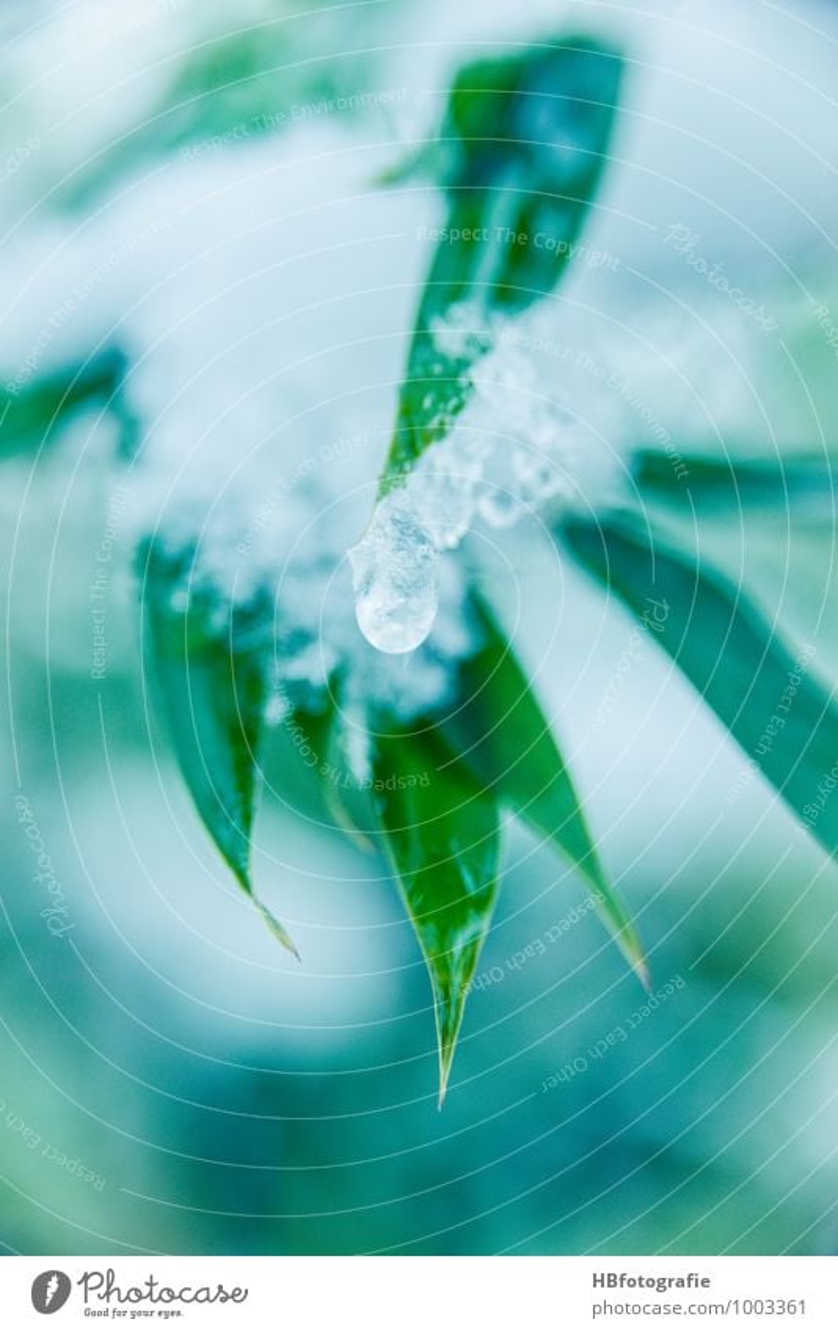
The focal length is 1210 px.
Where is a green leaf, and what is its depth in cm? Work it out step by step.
Position in the image: (502, 217)
Opposite edges: (383, 493), (578, 38)
Span in the image = √((578 - 383)² + (493 - 38)²) = 495 px
True span ≈ 3.2 cm
Distance = focal length · true span / span in the image = 1210 · 3.2 / 495 = 7.8 cm
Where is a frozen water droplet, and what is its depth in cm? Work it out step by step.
Position in the image: (394, 580)
Opposite edges: (393, 496), (396, 652)
Span in the image = √((396 - 393)² + (652 - 496)²) = 156 px
True span ≈ 1.0 cm
Distance = focal length · true span / span in the image = 1210 · 1.0 / 156 = 7.8 cm
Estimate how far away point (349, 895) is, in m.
0.08
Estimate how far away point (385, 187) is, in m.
0.08
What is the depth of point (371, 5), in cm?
7.9
